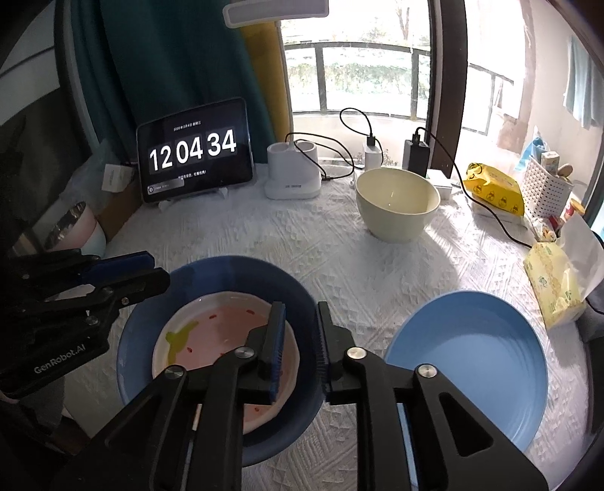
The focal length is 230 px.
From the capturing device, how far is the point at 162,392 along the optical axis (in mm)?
54

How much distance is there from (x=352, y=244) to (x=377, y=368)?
0.24 m

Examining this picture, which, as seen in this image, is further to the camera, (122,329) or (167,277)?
(122,329)

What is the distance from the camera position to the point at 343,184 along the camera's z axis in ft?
1.36

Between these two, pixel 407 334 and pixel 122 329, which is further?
pixel 122 329

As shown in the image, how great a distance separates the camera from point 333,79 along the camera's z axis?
4.838 feet

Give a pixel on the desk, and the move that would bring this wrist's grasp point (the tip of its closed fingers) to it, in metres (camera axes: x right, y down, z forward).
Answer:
(339,257), offset (0.051, -0.023, 0.163)

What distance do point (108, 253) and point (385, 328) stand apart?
1.545ft

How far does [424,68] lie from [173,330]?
6.836 ft

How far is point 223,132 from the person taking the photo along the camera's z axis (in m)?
0.39

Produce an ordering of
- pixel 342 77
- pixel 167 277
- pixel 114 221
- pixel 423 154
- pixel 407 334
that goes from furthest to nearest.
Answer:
pixel 342 77
pixel 114 221
pixel 423 154
pixel 407 334
pixel 167 277

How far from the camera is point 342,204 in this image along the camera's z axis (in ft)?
1.21

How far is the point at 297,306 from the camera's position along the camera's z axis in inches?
6.43

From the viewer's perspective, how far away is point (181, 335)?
0.17m

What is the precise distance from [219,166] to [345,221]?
0.840 ft

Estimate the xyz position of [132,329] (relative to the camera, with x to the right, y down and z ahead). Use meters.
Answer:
(-0.137, 0.068, 0.147)

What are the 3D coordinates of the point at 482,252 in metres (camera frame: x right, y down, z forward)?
(0.272, 0.008, 0.265)

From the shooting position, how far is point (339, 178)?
1.389 ft
